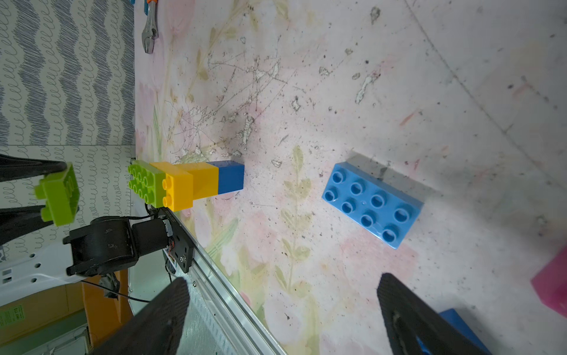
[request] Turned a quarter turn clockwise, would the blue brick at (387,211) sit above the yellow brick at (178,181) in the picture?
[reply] No
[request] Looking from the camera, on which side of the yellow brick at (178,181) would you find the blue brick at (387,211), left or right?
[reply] Right
